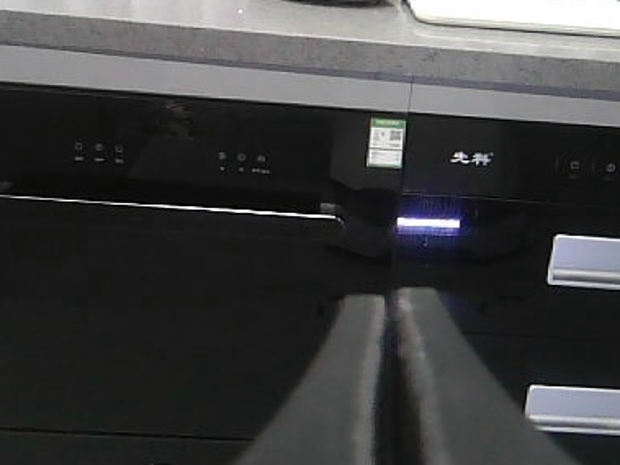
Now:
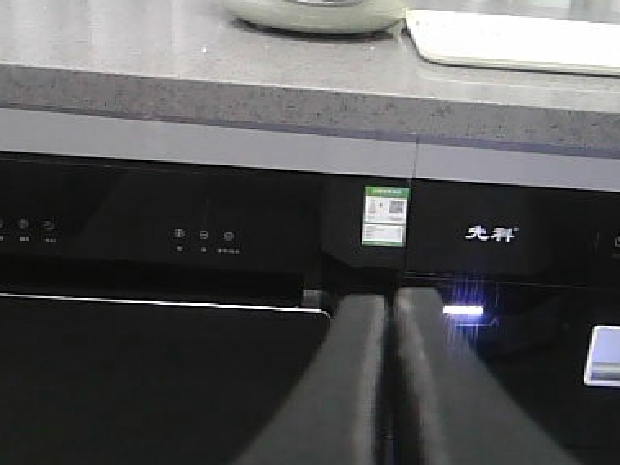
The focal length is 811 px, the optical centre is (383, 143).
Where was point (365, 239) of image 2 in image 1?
[370, 162]
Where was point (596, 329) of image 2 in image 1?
[556, 238]
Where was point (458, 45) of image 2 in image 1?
[447, 10]
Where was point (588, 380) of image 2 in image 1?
[550, 280]
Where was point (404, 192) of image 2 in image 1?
[402, 123]
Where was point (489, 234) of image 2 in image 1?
[470, 159]
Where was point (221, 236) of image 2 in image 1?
[255, 158]
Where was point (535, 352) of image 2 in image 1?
[508, 258]
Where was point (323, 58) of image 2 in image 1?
[335, 18]
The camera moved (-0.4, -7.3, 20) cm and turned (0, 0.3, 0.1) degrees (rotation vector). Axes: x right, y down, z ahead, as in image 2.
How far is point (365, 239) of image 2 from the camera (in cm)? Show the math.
Match in image 1: (370, 162)
Lens distortion: small
With the camera's turn undone = (370, 162) rotated by (0, -0.3, -0.1) degrees = (366, 162)
Parallax in y = 162 - 239 = -77 px
Pixels from centre = 162 - 143 = 19 px
Depth = (focal length × move down - pixels from centre × move ahead) / parallax = (811 × (-7.3) - 19 × 20) / (-77) = (-5920.3 - 380) / (-77) = -6300.3 / (-77) = 81.8 cm
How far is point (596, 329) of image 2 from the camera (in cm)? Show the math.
Match in image 1: (556, 238)
Lens distortion: small
With the camera's turn undone = (556, 238) rotated by (0, -0.3, -0.1) degrees = (552, 238)
Parallax in y = 238 - 329 = -91 px
Pixels from centre = 238 - 143 = 95 px
Depth = (focal length × move down - pixels from centre × move ahead) / parallax = (811 × (-7.3) - 95 × 20) / (-91) = (-5920.3 - 1900) / (-91) = -7820.3 / (-91) = 85.9 cm
